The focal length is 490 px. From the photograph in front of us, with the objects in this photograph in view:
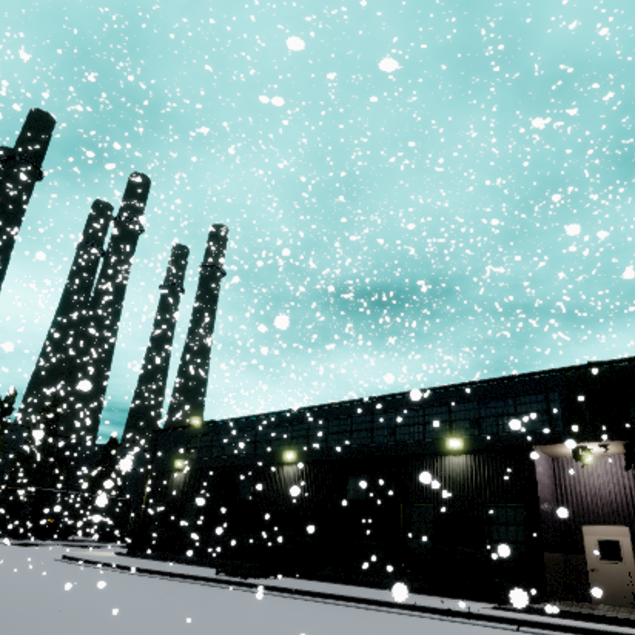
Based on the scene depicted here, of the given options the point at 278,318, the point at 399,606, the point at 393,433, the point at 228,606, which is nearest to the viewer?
the point at 278,318

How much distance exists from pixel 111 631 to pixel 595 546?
1572 cm

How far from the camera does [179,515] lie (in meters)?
28.7

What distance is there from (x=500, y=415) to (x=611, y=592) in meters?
6.74

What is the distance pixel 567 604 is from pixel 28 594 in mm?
15886

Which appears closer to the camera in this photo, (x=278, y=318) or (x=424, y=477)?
(x=424, y=477)

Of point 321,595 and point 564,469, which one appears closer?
point 321,595

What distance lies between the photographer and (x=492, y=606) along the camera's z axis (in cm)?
1523

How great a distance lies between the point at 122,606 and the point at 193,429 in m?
19.1

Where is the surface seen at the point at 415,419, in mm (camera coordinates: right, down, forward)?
(4271, 4585, 20968)

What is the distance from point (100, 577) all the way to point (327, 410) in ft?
38.6

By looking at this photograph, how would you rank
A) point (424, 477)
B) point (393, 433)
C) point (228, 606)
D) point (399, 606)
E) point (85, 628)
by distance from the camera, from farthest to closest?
point (393, 433) → point (399, 606) → point (228, 606) → point (85, 628) → point (424, 477)

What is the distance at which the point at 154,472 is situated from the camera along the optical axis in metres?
32.0

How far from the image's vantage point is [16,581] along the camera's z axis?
52.3ft

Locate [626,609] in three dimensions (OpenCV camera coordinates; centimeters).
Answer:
(966, 921, 1464)

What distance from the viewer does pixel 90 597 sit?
13.4 meters

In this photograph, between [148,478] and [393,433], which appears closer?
[393,433]

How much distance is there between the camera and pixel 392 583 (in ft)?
61.3

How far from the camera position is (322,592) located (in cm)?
1613

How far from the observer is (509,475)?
17.4 metres

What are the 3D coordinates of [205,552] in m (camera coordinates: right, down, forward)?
(-5.94, 12.82, 26.11)

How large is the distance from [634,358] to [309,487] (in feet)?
48.4

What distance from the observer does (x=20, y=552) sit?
32.5 metres
